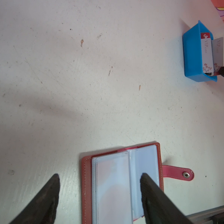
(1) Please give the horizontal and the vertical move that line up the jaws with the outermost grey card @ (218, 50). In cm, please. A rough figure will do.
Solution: 29 cm right, then 7 cm up.
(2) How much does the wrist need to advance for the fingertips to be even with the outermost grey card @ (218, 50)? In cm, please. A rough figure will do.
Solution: 27 cm.
